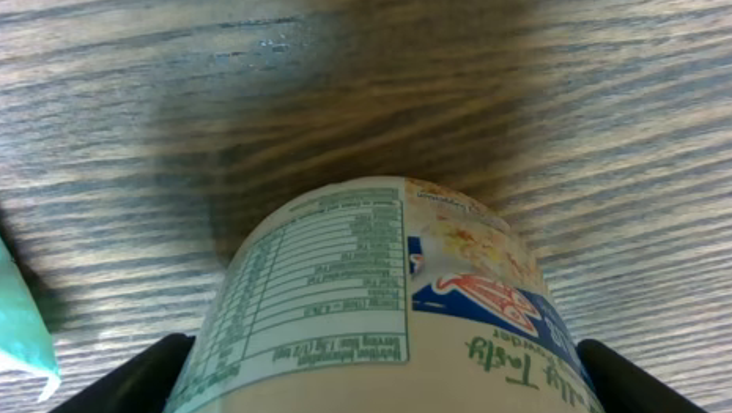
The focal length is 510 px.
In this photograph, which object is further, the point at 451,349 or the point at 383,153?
the point at 383,153

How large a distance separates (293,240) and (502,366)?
0.129ft

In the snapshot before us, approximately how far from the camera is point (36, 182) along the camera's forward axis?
0.103 m

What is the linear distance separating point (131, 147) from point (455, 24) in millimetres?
65

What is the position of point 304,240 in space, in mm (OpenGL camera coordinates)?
(-10, -5, -83)

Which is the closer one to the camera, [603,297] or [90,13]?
[90,13]

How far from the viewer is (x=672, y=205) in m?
0.101

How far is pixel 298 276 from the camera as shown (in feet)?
0.249

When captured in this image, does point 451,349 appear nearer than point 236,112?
Yes

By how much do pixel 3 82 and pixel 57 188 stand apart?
0.022m

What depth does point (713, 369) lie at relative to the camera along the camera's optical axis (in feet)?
0.399

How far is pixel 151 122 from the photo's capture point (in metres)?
0.096

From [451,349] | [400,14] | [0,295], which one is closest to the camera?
[451,349]

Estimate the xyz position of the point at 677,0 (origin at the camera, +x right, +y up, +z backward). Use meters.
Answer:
(0.053, 0.035, -0.082)

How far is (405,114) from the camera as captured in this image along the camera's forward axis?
93mm

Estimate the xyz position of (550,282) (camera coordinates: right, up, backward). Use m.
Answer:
(0.040, -0.017, -0.111)

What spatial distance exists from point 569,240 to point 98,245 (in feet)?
0.323

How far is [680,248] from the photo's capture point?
0.105 metres

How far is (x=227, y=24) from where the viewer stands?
0.087 m

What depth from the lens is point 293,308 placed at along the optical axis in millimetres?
70

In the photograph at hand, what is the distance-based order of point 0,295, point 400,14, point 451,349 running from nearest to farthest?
point 451,349, point 400,14, point 0,295

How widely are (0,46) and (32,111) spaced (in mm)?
12

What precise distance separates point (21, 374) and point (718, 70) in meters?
0.166
